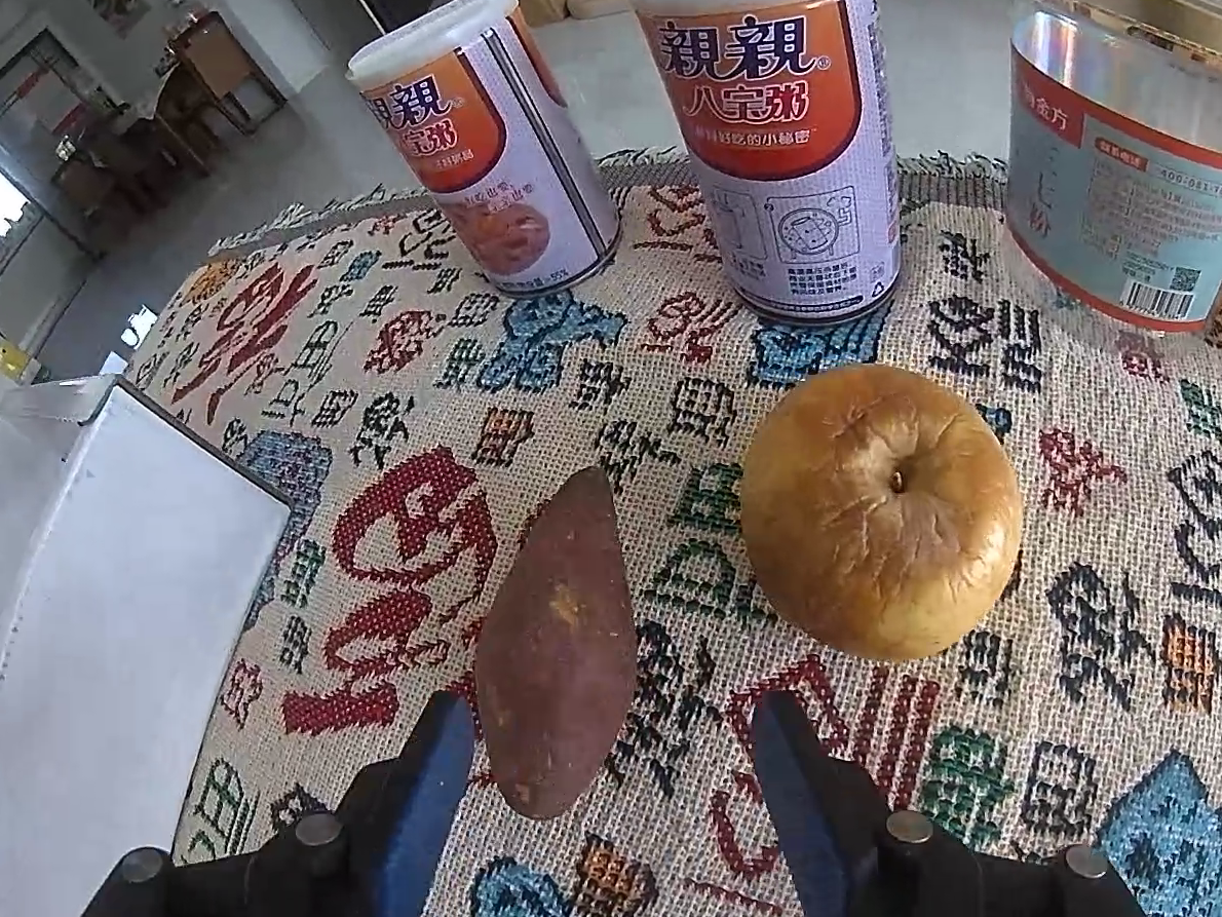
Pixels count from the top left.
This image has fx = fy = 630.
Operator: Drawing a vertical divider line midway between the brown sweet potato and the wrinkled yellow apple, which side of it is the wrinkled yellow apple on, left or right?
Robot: right
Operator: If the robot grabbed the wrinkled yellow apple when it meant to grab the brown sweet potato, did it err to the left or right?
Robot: right
